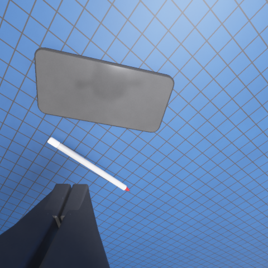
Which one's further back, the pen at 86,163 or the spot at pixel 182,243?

spot at pixel 182,243

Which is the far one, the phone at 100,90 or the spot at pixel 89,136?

spot at pixel 89,136

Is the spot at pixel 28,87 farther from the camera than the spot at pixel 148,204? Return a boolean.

False

